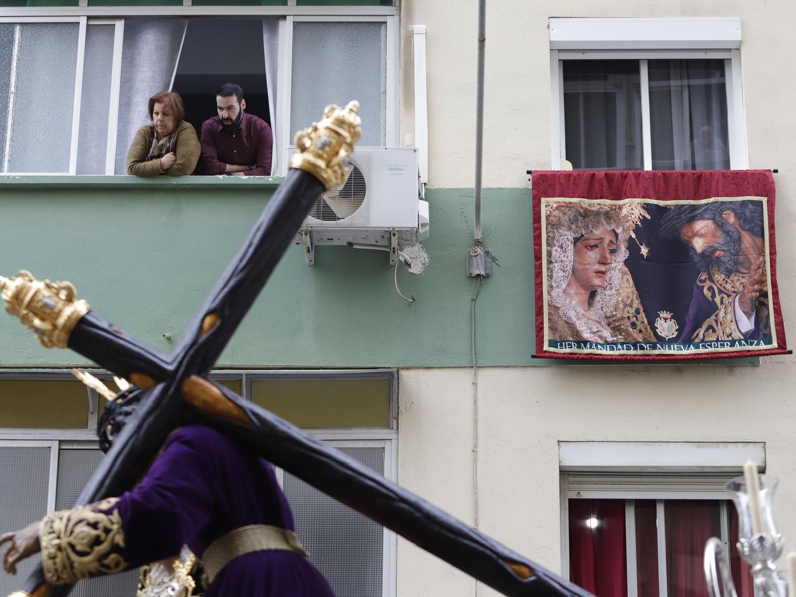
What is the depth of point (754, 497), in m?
3.100
